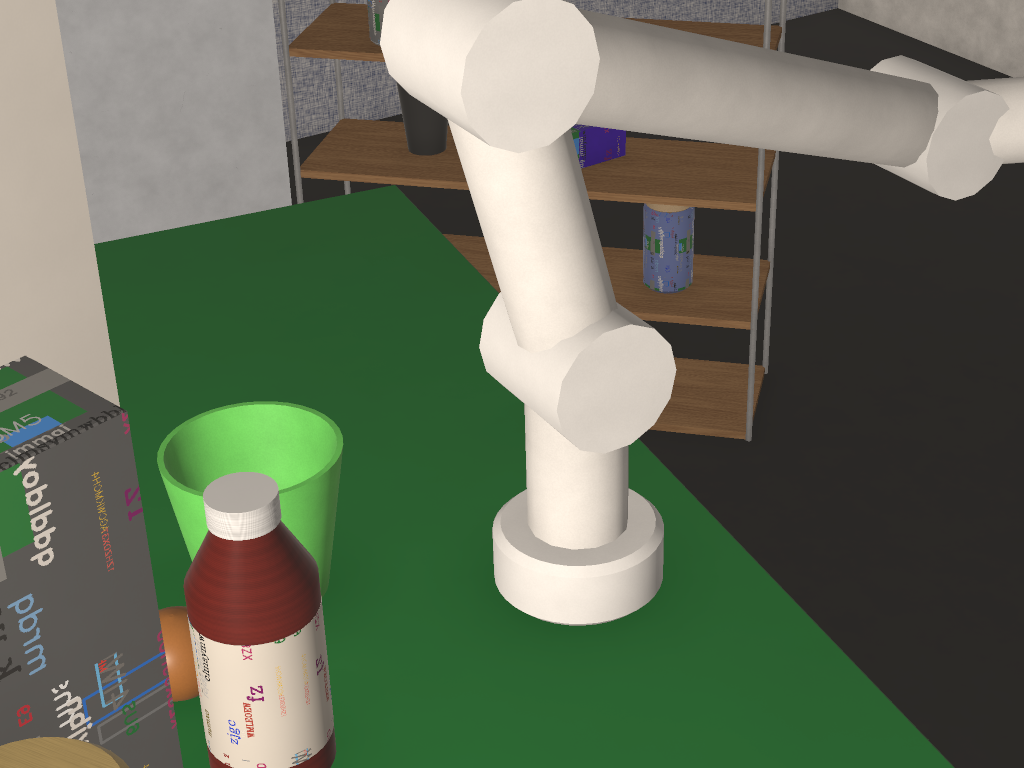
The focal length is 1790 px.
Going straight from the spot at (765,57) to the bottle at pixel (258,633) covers 36.7 cm.
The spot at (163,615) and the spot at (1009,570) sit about 173.9 cm from each other.
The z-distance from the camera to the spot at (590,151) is 256.0 cm.
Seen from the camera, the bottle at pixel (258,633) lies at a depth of 71.6 cm.
